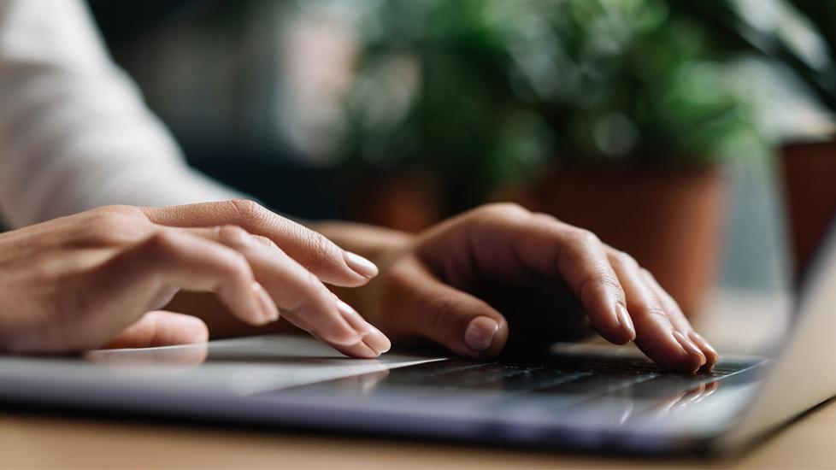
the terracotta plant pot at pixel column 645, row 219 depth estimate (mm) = 1035
